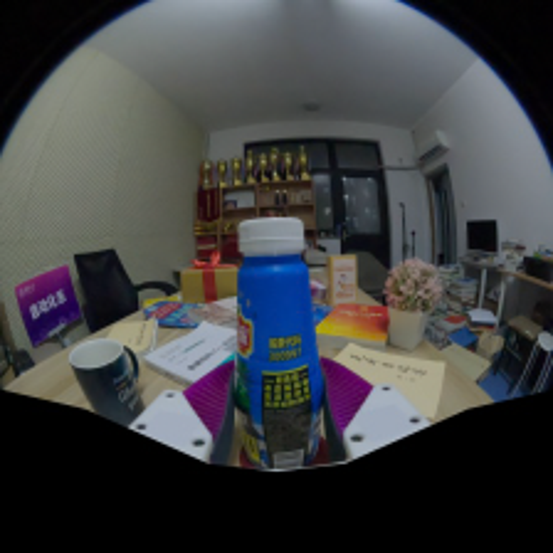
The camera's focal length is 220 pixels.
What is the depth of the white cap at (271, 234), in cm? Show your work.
Physical span ≈ 1.7 cm
Edge pixels: (271, 218), (271, 255)
Span in the image = 255 - 218 = 37 px
Depth = focal length · physical span / span in the image = 220 · 1.7 / 37 = 10.1 cm
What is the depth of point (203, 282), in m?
0.686
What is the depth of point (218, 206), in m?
3.121
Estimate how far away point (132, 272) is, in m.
1.878
